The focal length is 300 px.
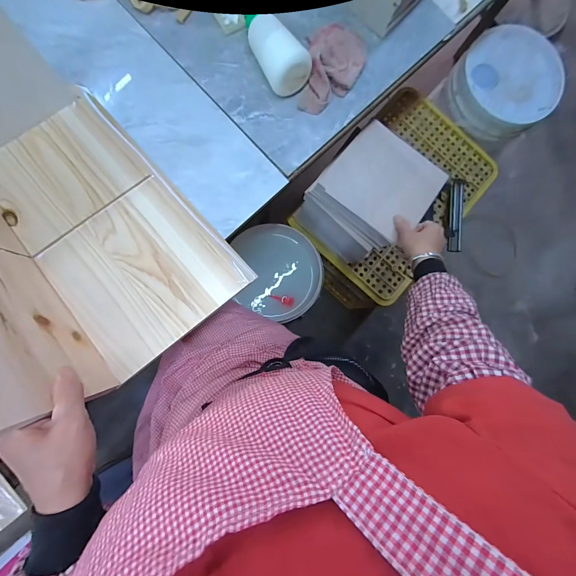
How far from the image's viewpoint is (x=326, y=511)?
156 millimetres

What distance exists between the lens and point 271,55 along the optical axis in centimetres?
41.0

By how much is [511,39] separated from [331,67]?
0.840 metres

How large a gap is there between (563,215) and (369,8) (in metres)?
1.287

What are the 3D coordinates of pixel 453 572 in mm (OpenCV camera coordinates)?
(68, 116, 121)

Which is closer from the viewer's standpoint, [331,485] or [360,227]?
[331,485]

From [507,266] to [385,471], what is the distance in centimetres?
146.7

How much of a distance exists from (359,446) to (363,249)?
1.751 ft

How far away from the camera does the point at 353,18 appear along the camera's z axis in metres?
0.470

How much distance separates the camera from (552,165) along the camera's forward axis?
4.133 ft

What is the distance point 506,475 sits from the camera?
0.156 m

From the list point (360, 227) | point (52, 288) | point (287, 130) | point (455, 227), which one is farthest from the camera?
point (455, 227)

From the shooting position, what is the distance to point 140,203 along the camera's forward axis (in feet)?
1.325

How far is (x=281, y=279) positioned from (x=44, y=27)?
24.86 inches

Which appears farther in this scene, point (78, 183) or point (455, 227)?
point (455, 227)

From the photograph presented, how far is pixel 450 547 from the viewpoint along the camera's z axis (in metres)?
0.124

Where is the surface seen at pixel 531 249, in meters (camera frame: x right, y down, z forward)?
(1.029, -0.164, 1.251)

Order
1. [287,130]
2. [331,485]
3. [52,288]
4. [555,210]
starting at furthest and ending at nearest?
[555,210], [287,130], [52,288], [331,485]

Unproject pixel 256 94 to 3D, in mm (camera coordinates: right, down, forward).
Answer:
(-48, -296, 453)

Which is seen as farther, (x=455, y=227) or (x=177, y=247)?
(x=455, y=227)

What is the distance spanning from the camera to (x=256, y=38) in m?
0.419

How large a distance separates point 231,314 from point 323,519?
16.84 inches

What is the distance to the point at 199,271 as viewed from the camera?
40.2 centimetres
